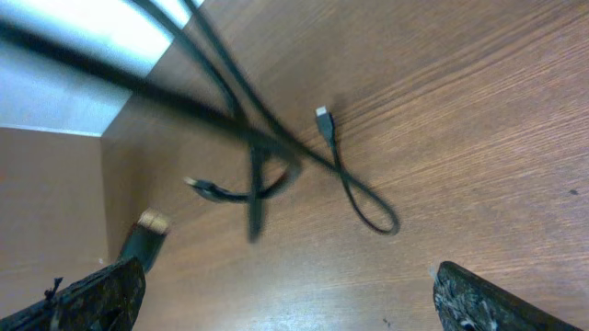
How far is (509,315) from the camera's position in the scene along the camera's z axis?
64 mm

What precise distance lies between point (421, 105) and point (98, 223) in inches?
38.17

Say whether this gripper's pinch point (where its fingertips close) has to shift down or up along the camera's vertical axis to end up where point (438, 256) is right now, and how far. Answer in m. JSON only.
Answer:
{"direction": "down", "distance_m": 0.056}

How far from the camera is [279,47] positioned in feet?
1.507

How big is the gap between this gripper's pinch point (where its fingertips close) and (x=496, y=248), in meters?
0.251

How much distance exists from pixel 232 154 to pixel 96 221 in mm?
655

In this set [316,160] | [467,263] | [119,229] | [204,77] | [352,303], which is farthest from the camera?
[119,229]

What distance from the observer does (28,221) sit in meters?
0.796

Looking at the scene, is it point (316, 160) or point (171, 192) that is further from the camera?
point (171, 192)

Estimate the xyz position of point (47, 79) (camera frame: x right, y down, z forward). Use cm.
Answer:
(-59.6, -20.9, 72.1)

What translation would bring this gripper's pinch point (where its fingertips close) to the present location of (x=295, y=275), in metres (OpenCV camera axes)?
(0.006, 0.118, 0.320)

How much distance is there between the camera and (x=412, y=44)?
1.061 ft

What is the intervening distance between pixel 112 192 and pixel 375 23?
34.81 inches

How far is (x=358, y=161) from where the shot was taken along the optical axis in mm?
359

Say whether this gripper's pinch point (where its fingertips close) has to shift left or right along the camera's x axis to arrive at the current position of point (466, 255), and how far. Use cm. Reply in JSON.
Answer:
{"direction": "right", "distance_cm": 16.4}

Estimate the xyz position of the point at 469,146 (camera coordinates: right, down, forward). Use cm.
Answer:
(16.9, -1.7, 28.2)

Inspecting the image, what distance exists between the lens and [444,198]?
0.294 meters

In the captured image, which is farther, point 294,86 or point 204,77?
point 204,77

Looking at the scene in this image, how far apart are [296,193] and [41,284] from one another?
787 millimetres

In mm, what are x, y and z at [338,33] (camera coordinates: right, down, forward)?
(60, -172, 389)

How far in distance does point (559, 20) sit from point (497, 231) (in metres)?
0.183

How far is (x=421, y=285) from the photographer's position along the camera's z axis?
0.304 meters

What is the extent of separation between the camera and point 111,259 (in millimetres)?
871

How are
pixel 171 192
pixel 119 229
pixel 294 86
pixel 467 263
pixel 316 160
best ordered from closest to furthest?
pixel 467 263 < pixel 316 160 < pixel 294 86 < pixel 171 192 < pixel 119 229

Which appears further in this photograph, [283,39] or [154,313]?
[154,313]

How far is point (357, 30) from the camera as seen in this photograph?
1.214 feet

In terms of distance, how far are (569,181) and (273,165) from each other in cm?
33.0
